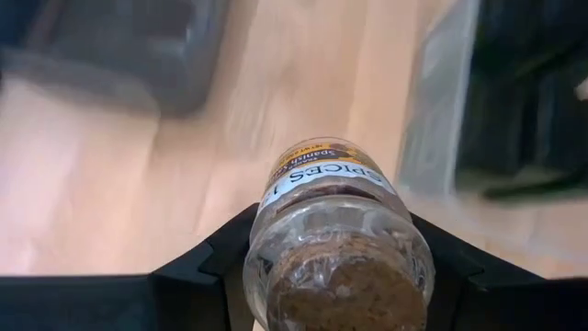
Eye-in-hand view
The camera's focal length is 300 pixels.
Which object lies further away from the lens, point (494,155) or point (160,103)? Answer: Point (160,103)
Distance between point (339,32) and point (160,103) please
Use millimetres. Answer: Roughly 159mm
Depth to point (251,252), please. Use millimetres. Answer: Roughly 62mm
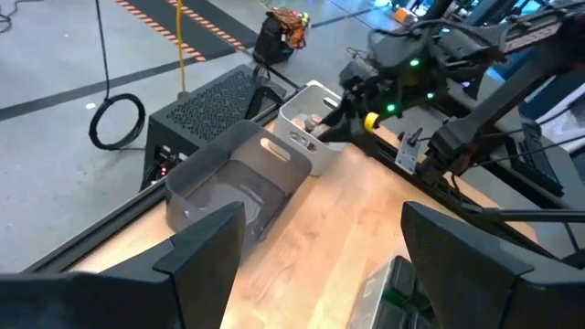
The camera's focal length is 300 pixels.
Which object lies further away from the lens, point (364,18) or point (500,27)? Answer: Point (364,18)
Distance between point (500,27) and point (364,18) please
Use millimetres. Answer: Roughly 4856mm
Depth to point (239,302), please. Use millimetres. Answer: Roughly 359mm
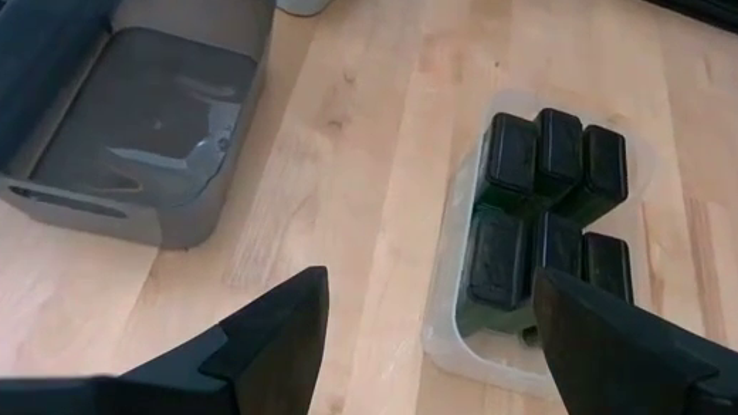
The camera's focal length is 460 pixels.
Which object lies further away from the lens, point (50,262) or point (148,22)? Answer: Point (148,22)
Distance between point (23,155) and point (615,54) please
Use millimetres. Answer: Roughly 550mm
Depth to point (532,0), please. Use millimetres. Answer: Roughly 508mm
